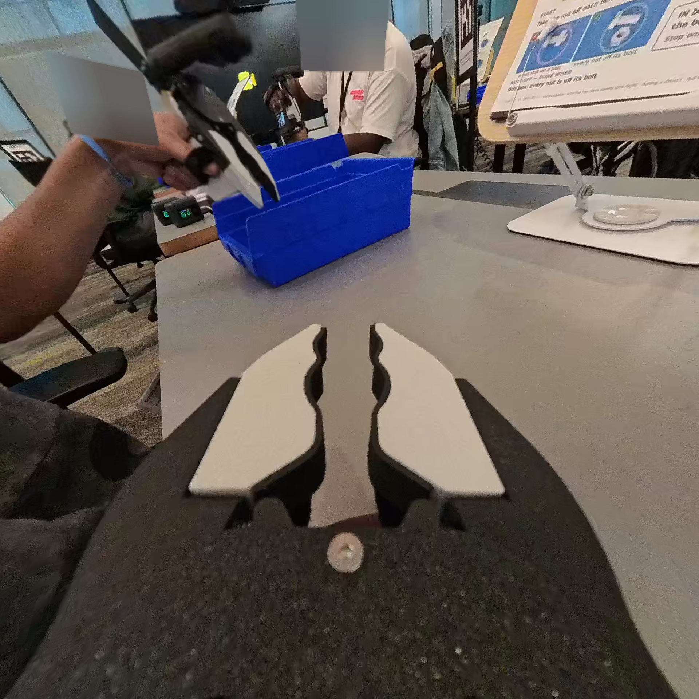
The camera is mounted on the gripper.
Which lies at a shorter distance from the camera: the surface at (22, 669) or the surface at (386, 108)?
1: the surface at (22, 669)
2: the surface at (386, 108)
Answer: 1
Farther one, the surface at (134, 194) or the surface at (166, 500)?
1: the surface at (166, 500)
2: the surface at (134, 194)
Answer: 2
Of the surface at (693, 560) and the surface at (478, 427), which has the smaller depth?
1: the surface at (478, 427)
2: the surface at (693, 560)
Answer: 1
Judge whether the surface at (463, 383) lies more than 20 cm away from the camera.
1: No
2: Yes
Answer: 1
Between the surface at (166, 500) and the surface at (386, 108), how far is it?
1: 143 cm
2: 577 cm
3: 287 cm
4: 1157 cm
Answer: 1
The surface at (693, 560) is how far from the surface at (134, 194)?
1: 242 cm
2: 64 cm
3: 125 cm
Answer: 1
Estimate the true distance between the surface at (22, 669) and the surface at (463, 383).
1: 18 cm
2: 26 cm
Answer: 2
